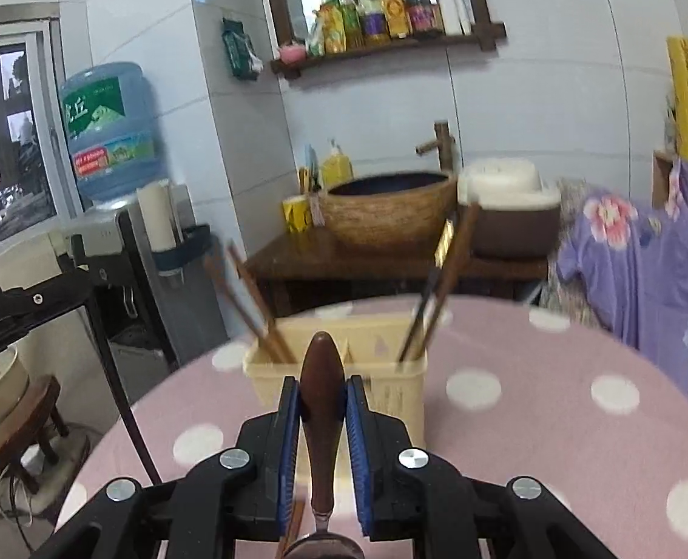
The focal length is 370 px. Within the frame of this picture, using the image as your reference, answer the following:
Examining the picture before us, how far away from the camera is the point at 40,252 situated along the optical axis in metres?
0.845

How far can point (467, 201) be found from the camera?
737 millimetres

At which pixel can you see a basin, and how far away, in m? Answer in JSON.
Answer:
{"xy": [388, 203], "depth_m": 0.825}

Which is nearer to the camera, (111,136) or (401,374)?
(401,374)

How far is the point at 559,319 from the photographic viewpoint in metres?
0.519

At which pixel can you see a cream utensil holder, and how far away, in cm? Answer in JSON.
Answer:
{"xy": [385, 349], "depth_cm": 32.2}

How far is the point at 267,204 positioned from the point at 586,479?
3.592 feet

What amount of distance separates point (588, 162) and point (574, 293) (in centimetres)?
56.7

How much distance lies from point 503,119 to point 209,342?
3.842 ft

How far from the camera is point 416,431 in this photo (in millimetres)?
281

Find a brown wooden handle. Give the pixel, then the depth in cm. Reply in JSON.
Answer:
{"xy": [321, 379], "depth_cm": 12.3}

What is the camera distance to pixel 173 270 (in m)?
0.889

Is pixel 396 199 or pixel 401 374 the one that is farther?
pixel 396 199

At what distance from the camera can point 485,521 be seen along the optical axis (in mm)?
61

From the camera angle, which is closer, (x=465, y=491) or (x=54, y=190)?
(x=465, y=491)

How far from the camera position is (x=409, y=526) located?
6.1cm

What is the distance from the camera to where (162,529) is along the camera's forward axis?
0.057 m

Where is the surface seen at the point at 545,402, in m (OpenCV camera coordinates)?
(0.238, 0.141, 0.376)

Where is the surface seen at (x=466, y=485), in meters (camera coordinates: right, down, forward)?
(0.026, 0.041, 0.064)

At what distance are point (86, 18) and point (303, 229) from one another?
1165mm
